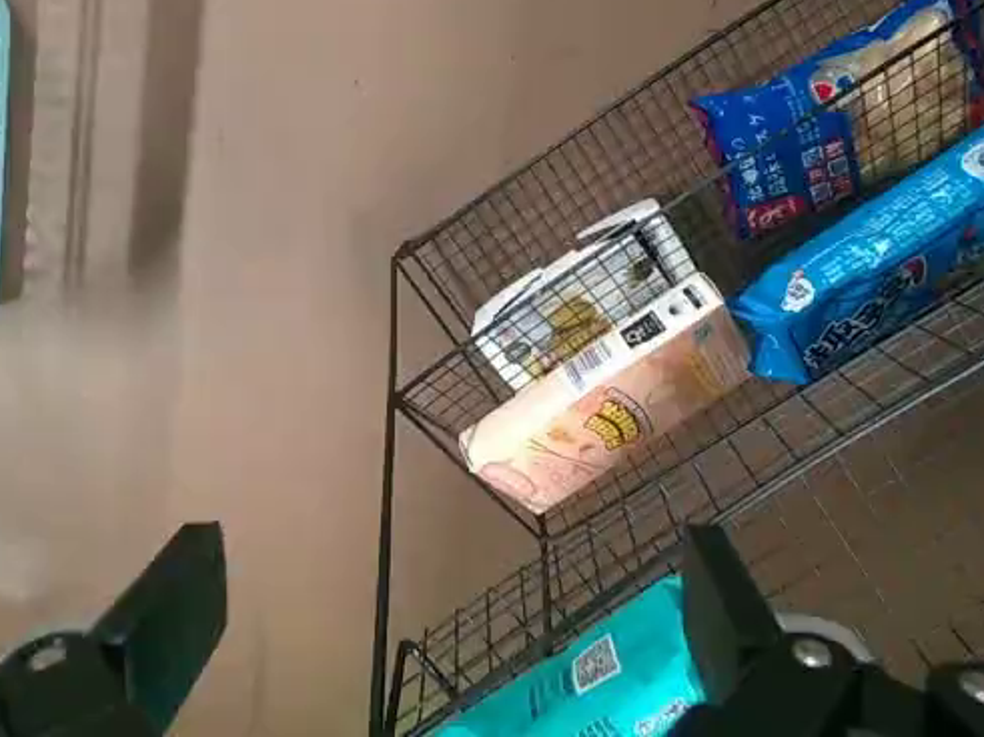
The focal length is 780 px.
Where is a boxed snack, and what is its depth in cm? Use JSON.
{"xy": [608, 359], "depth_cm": 39.1}
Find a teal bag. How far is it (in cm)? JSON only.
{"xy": [580, 677], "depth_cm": 23.1}
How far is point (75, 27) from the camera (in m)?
0.569
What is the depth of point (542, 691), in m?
0.235
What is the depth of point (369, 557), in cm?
63.7
